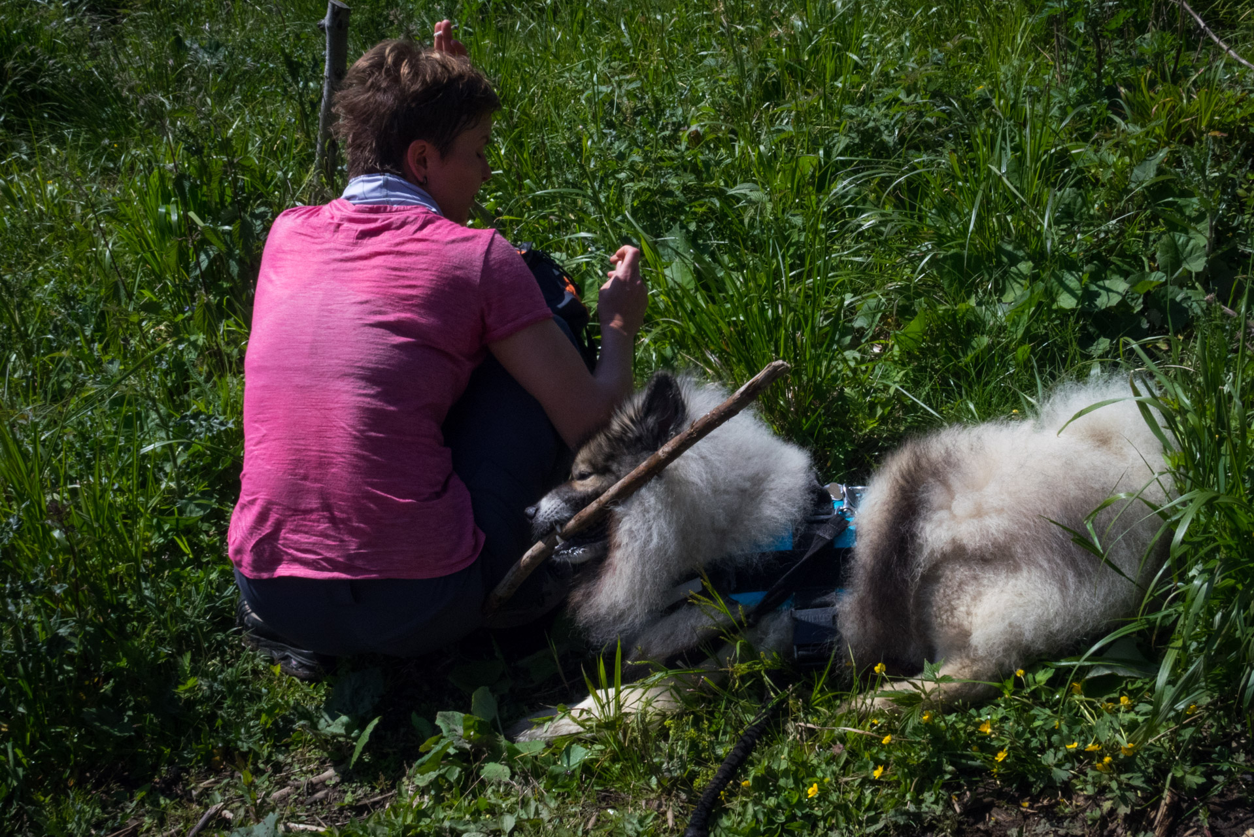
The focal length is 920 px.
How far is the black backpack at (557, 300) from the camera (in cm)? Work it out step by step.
Edges: (527, 242), (594, 367)
Real size ≈ 42.5 cm
Apparent size = √((594 - 527)² + (367 - 242)²) = 142 px
Distance = focal length × real size / apparent size = 920 × 42.5 / 142 = 275.4 cm
